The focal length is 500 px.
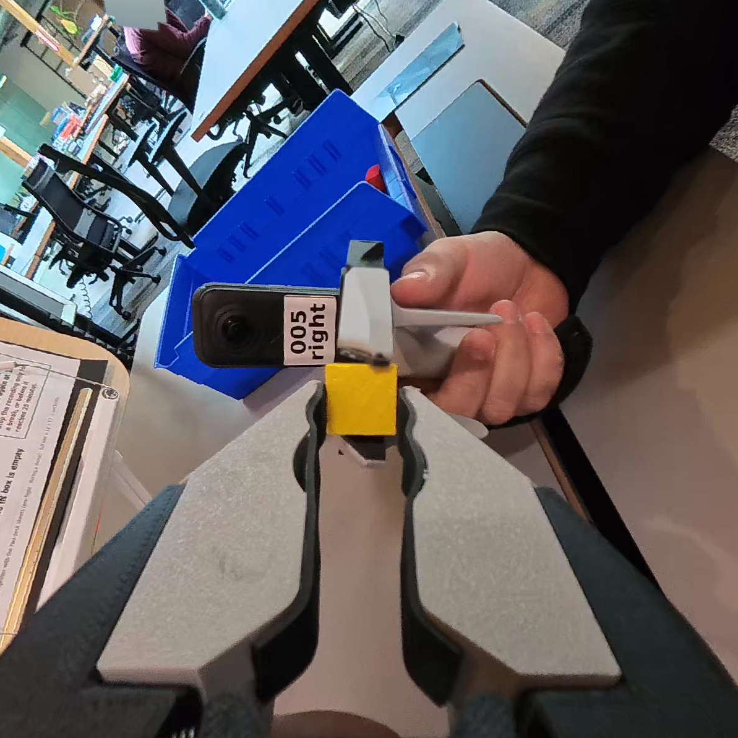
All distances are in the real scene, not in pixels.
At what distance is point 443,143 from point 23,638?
59.6 cm

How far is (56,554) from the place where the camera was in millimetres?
306

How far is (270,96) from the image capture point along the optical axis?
379.6 centimetres

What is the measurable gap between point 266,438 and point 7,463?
1.103 ft

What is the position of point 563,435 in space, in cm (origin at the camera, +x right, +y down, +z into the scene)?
(12.0, 4.4, 30.6)

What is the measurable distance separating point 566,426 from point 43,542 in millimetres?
346

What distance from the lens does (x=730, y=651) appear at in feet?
0.643

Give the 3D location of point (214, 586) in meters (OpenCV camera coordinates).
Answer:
(-0.023, 0.033, 0.071)

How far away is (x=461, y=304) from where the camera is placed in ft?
0.857

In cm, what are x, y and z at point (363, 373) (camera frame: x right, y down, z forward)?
(-0.2, 0.3, 13.8)

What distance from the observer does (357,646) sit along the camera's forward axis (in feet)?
1.005

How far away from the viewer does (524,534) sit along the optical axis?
8.1 cm

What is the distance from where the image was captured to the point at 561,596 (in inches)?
2.75

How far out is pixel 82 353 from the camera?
44.5 cm

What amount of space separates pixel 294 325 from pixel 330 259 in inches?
7.56

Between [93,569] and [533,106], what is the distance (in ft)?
1.773

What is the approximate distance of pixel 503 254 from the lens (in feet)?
0.907

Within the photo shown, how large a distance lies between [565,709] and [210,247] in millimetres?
668
